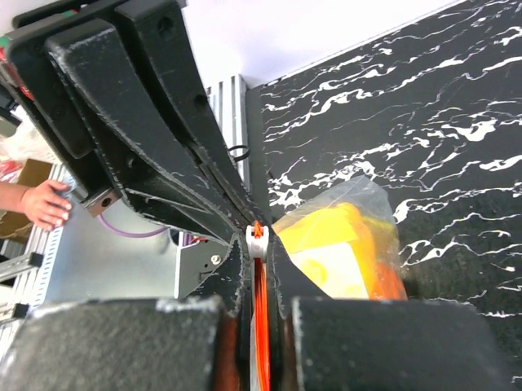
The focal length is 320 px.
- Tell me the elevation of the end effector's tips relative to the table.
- Approximately 26.6 cm.
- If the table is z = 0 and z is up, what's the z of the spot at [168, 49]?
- Approximately 33.6 cm.
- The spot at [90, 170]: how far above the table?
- Approximately 31.1 cm.
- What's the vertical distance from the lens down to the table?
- Approximately 39.2 cm.
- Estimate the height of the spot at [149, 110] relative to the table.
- Approximately 32.8 cm.
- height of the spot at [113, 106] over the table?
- Approximately 34.0 cm.
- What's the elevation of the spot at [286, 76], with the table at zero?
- Approximately 0.0 cm.
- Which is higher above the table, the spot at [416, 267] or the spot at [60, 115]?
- The spot at [60, 115].
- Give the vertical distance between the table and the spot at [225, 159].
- Approximately 29.1 cm.
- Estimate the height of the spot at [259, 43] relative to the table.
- Approximately 4.2 cm.
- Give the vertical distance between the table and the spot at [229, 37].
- Approximately 8.0 cm.
